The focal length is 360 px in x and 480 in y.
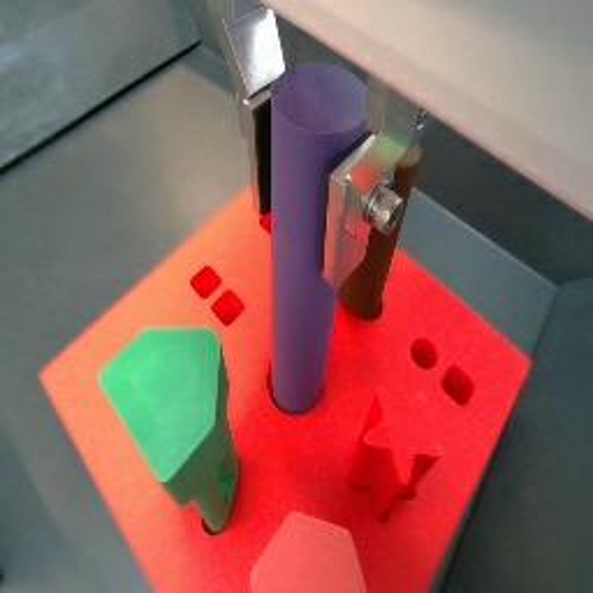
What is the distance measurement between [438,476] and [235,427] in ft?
0.40

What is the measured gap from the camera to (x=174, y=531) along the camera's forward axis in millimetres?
192

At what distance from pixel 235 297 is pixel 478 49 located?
21.6 centimetres

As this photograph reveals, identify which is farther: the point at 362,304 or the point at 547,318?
the point at 547,318

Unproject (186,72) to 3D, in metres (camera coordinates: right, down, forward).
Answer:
(-0.137, -0.222, 0.476)

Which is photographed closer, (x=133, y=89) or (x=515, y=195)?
(x=515, y=195)

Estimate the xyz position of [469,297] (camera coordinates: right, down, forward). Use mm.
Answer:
(161, 1, 323)

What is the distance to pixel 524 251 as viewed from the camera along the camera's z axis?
1.095 feet

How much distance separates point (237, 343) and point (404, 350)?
4.40 inches

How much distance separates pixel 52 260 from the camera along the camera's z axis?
0.34 metres

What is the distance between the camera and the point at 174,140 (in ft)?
1.36

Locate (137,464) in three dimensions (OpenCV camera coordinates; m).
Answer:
(-0.088, 0.073, 0.207)

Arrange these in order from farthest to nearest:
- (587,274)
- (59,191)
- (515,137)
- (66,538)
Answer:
(59,191) > (587,274) > (66,538) > (515,137)

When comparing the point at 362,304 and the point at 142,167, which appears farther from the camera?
the point at 142,167

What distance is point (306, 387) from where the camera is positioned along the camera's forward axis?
206mm

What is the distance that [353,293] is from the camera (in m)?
0.24

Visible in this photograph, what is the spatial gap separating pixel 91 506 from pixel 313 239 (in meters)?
0.22

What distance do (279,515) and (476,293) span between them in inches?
9.25

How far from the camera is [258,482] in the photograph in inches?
8.03

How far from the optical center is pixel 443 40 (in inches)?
2.55

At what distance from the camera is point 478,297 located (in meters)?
0.32

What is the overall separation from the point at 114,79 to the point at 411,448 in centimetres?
46.7

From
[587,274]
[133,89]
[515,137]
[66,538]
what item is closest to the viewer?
[515,137]
